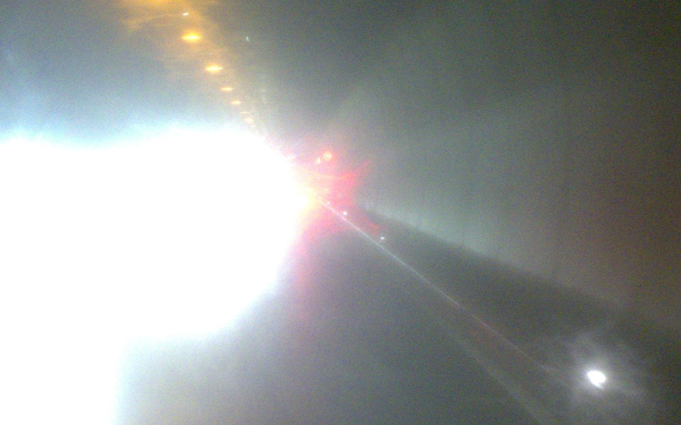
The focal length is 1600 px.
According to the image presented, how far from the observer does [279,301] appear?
3084 cm

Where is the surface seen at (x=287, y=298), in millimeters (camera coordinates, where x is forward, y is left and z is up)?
(30965, 1032, -1655)

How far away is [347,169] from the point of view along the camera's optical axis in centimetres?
3120

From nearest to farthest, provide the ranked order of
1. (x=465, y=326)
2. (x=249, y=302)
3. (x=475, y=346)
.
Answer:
1. (x=475, y=346)
2. (x=465, y=326)
3. (x=249, y=302)

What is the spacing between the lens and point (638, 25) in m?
14.9

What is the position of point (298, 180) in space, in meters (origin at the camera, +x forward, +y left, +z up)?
(31.02, 0.82, 0.62)

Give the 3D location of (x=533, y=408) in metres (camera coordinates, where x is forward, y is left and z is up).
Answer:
(10.43, -1.25, -1.26)

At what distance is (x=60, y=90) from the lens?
55107mm

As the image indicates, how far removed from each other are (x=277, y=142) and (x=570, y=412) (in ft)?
69.3

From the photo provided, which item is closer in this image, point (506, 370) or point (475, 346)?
point (506, 370)

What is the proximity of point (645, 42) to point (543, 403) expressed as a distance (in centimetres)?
577

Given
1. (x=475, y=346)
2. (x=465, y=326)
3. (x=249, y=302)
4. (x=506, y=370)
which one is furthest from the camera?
(x=249, y=302)

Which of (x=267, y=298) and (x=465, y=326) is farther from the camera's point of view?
(x=267, y=298)

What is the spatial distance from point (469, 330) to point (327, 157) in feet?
51.6

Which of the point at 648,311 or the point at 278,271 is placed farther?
the point at 278,271

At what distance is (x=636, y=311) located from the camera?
15.0m

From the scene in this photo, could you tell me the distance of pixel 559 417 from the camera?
33.4 feet

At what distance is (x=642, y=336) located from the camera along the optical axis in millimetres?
13208

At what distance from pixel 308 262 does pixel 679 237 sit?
57.5 feet

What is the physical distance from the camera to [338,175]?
31117 millimetres

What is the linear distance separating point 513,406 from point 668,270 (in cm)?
357

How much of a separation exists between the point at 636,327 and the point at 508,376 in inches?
90.3

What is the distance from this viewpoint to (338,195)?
3107 cm
